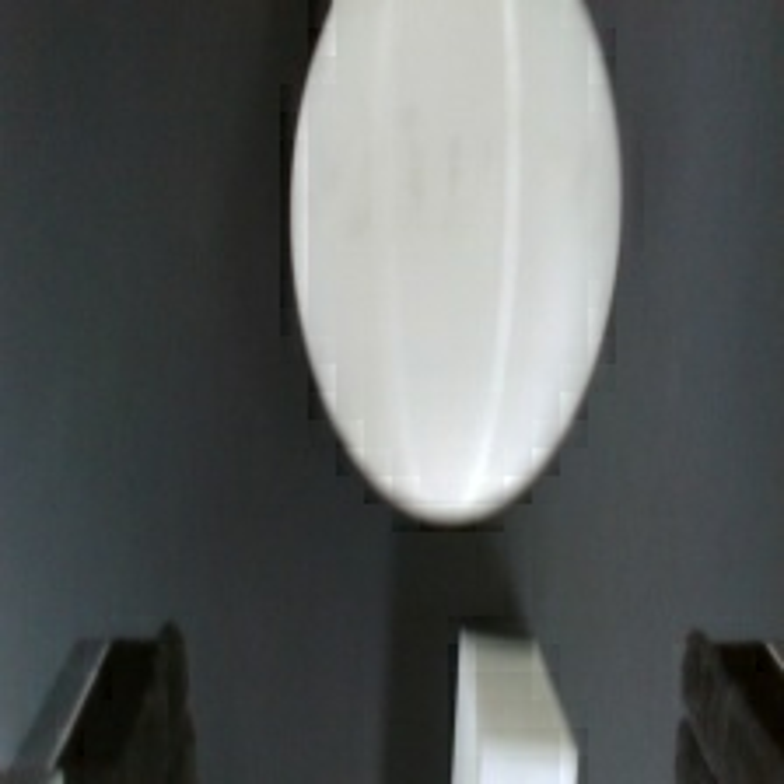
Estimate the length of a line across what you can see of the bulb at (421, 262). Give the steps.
Physical size ≈ 5.5 cm
Endpoints: (292, 262), (617, 262)
Apparent size = 617 − 292 = 325 px
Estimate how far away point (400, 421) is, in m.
0.092
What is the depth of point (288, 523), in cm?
14.2
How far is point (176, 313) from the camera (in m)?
0.137
